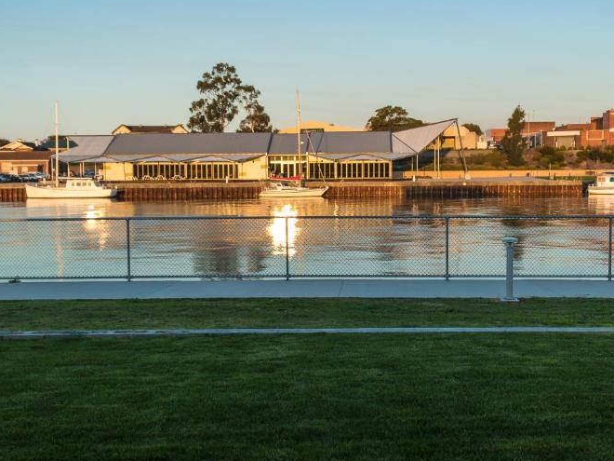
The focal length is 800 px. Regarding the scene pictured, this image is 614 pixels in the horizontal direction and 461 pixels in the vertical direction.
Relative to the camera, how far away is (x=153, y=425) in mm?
5761

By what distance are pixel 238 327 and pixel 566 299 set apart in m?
5.05

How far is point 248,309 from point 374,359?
3601mm

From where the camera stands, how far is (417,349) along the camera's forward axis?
8.05m

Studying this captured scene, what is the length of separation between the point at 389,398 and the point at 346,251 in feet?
61.7

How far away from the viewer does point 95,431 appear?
5.62 meters

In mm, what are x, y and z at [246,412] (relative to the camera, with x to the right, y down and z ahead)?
(-451, 1368, 6059)

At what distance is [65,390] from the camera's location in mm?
6687

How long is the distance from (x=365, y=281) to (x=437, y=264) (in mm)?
7197

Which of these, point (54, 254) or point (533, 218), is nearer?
point (533, 218)

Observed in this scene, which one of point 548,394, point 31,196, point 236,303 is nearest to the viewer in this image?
point 548,394

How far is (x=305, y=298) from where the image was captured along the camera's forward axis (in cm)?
1190

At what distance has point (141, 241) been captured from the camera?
30298 millimetres

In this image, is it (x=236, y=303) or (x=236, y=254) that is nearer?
(x=236, y=303)

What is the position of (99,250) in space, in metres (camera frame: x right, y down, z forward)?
(-7.36, 0.72, 28.45)

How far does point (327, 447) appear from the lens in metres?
5.23

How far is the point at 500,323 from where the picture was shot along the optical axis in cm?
954

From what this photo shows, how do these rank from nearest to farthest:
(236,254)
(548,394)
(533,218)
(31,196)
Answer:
(548,394), (533,218), (236,254), (31,196)

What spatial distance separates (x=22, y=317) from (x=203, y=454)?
20.7 ft

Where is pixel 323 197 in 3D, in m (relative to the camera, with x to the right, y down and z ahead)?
(1.38, -2.75, 67.32)

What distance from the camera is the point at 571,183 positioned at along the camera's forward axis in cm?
7403

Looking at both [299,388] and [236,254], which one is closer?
[299,388]

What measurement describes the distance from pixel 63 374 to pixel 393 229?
1141 inches
